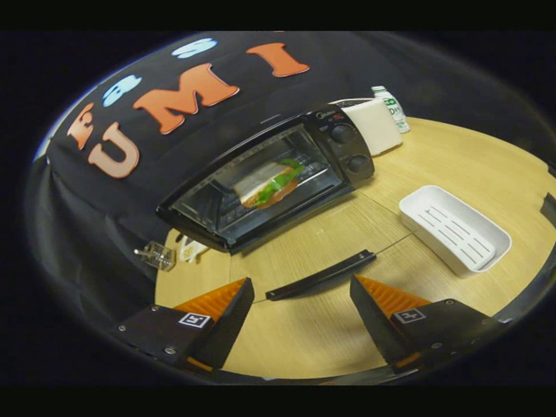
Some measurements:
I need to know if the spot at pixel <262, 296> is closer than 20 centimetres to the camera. No
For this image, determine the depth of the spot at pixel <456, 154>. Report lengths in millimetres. About 242 millimetres
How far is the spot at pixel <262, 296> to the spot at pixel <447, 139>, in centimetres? About 55.0 centimetres
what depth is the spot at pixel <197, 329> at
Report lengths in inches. About 2.5 inches
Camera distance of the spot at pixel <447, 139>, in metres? About 0.279 metres
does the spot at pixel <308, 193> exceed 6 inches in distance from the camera Yes
